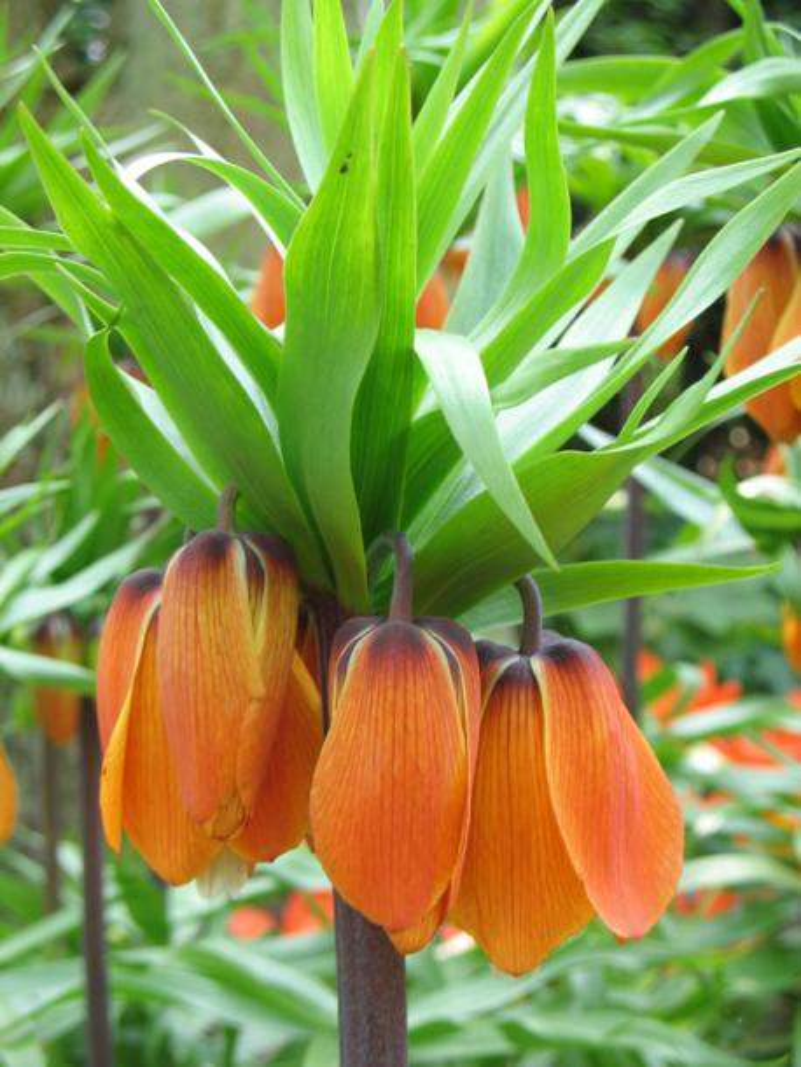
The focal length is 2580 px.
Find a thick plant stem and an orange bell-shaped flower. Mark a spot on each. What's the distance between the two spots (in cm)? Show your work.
Thick plant stem: at (361, 945), depth ≈ 49.9 cm
Orange bell-shaped flower: at (394, 760), depth ≈ 46.3 cm
Gap in the image plane ≈ 4.0 cm
Depth gap = 49.9 - 46.3 = 3.6 cm
Total distance = √(gap in the image plane² + depth gap²) = √(4.0² + 3.6²) = 5.4 cm
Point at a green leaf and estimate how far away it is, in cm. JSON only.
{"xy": [331, 338], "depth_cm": 45.8}
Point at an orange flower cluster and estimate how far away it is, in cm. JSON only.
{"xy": [387, 765], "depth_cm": 46.3}
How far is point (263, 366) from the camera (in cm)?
49.4
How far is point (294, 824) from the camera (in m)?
0.504
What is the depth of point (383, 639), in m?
0.474
